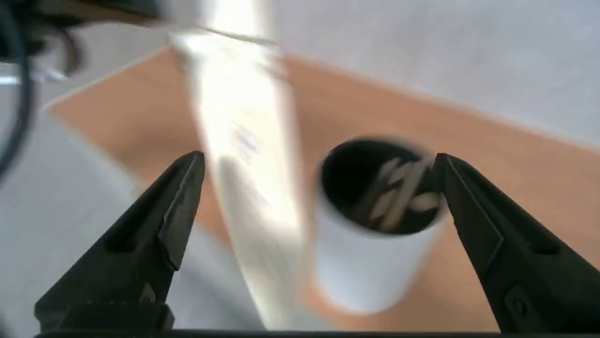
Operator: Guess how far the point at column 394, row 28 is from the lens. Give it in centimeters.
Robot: Looks like 72.1 centimeters.
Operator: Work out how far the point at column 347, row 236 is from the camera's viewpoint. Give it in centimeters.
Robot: Roughly 30.2 centimeters.
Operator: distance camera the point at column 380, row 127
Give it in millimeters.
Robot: About 740 millimeters from the camera.
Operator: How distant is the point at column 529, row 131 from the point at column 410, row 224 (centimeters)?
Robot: Just about 54.9 centimeters.
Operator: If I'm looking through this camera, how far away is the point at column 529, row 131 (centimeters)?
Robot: It's 66.3 centimeters away.
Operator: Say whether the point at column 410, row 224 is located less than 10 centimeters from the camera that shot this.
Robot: no
